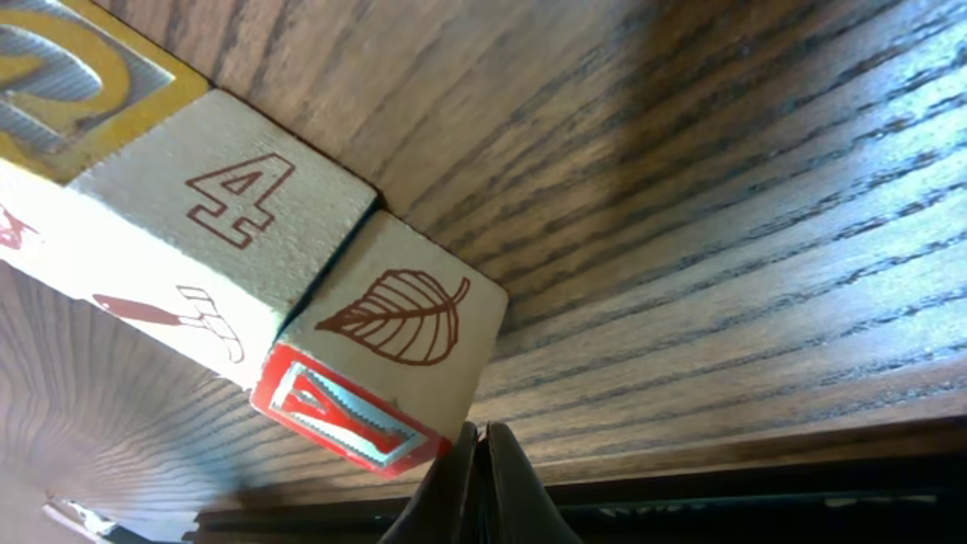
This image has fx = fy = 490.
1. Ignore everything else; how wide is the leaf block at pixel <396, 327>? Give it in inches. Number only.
1.1
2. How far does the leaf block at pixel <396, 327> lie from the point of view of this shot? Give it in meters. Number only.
0.074
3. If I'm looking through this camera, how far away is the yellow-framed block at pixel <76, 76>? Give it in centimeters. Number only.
6.6
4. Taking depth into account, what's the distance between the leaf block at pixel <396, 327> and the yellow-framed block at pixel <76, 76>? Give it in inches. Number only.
2.2
